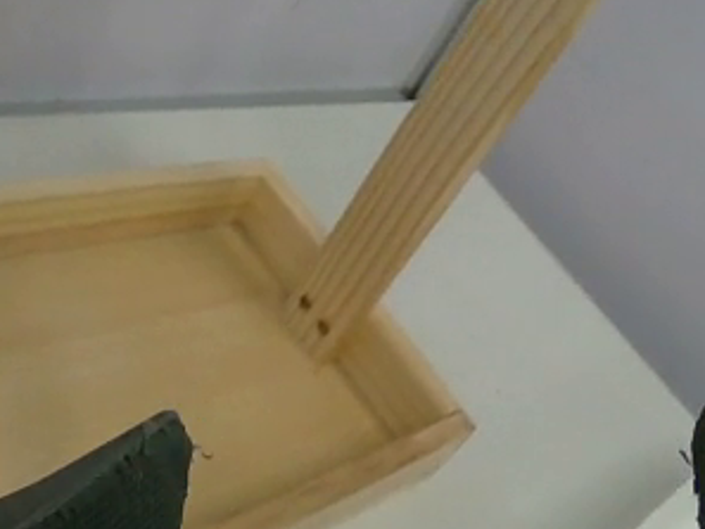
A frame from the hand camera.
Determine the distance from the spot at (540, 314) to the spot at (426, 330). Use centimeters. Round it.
14 centimeters

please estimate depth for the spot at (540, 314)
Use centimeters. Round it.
78 centimeters

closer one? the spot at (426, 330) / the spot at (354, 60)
the spot at (426, 330)

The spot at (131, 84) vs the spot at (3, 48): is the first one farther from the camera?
yes

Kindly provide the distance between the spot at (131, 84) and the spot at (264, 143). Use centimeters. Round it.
11 centimeters

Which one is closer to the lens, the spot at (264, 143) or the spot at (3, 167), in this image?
the spot at (3, 167)

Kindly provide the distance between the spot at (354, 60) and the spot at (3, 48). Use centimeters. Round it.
34 centimeters

